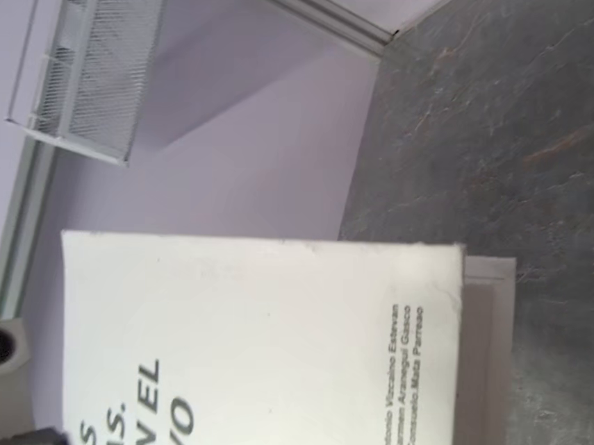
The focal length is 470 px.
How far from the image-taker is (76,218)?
70.0 cm

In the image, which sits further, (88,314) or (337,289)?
(88,314)

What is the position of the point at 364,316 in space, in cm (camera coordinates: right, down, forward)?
(2.0, 2.6, 13.4)

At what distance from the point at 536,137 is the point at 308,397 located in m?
0.284

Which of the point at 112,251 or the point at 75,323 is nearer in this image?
the point at 112,251

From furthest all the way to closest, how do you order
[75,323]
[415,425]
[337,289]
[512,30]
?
[512,30] > [75,323] > [337,289] > [415,425]

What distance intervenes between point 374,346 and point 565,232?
21.8cm

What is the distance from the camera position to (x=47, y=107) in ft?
2.023

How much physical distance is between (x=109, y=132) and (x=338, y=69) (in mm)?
358

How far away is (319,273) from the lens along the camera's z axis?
148 mm

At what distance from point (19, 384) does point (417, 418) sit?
29.9 cm

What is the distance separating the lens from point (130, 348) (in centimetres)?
23.2

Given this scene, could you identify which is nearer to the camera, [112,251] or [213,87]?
[112,251]

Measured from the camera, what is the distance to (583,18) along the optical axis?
32.0 centimetres

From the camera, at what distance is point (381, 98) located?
68.9 centimetres

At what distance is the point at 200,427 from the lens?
19.1cm

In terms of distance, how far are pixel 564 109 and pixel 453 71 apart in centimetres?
19.7

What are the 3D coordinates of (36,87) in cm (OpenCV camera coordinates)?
(-28.7, -14.1, 66.4)

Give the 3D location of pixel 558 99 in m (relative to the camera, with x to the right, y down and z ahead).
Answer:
(0.193, -0.088, 0.324)

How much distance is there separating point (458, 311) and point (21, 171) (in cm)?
66.0

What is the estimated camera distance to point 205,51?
73.6 centimetres

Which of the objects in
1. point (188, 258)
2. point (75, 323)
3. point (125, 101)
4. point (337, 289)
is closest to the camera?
point (337, 289)

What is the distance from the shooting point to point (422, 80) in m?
0.569
